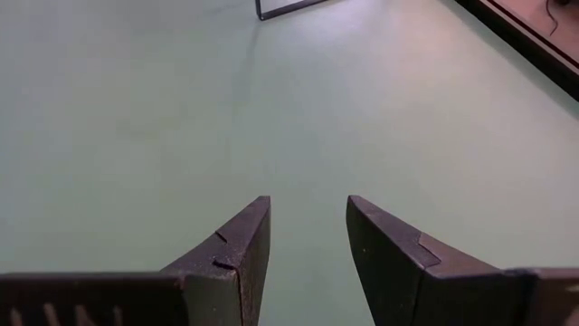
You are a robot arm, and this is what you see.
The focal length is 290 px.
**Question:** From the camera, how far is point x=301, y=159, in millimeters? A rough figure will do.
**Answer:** From where the picture was taken, point x=301, y=159 is about 242 mm away.

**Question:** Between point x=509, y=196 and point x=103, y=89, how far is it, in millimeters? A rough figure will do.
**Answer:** A straight line from point x=103, y=89 to point x=509, y=196 would be 367 mm long.

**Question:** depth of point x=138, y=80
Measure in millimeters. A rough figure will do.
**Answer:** The range from the camera to point x=138, y=80 is 285 mm.

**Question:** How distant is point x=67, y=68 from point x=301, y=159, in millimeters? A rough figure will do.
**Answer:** Point x=301, y=159 and point x=67, y=68 are 258 mm apart.

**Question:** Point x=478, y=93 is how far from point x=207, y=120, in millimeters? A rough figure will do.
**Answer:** Taking depth into account, point x=207, y=120 and point x=478, y=93 are 254 mm apart.

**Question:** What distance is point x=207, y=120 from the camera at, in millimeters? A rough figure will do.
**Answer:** From the lens, point x=207, y=120 is about 261 mm away.

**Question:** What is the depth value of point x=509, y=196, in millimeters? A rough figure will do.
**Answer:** The distance between the lens and point x=509, y=196 is 226 mm.

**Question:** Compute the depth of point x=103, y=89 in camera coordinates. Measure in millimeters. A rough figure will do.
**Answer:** Point x=103, y=89 appears at a camera distance of 280 mm.

